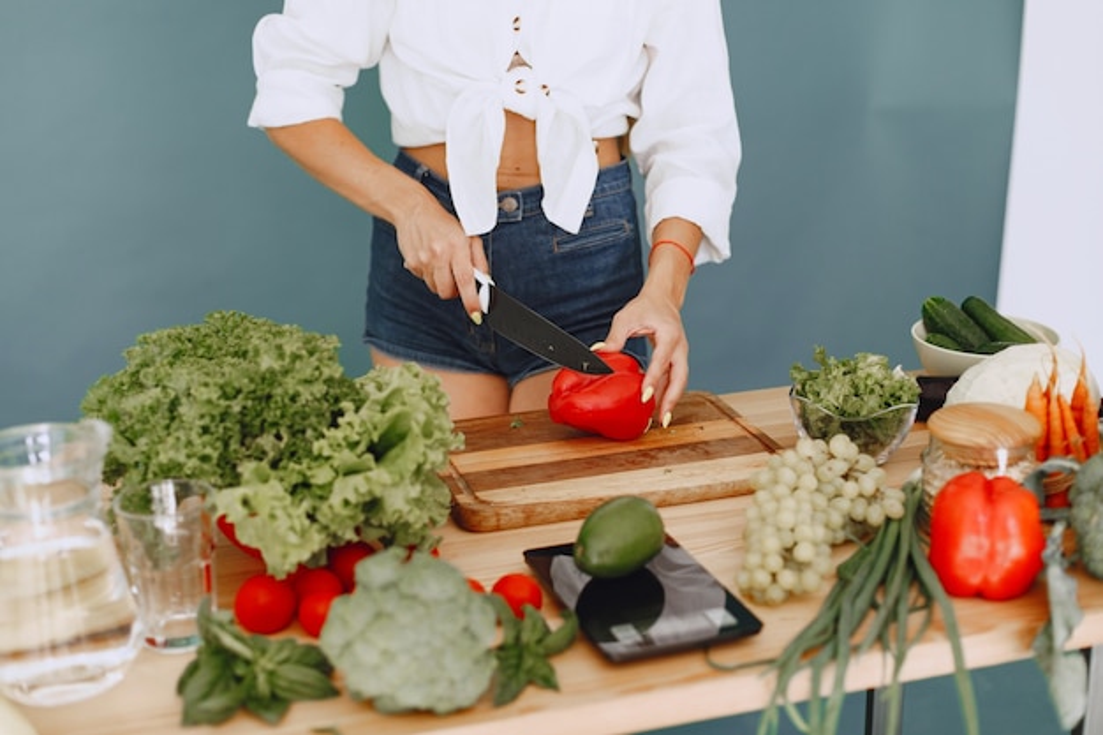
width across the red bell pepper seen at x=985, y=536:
0.10 meters.
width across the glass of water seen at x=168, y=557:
0.07 meters.
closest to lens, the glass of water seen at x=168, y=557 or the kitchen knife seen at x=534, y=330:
The glass of water.
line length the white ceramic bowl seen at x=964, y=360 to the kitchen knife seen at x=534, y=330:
0.47 meters.
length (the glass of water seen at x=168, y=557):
0.14 meters.
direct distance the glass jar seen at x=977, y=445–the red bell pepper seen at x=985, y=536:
0.10 meters.
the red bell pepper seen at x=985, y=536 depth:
1.56 meters.
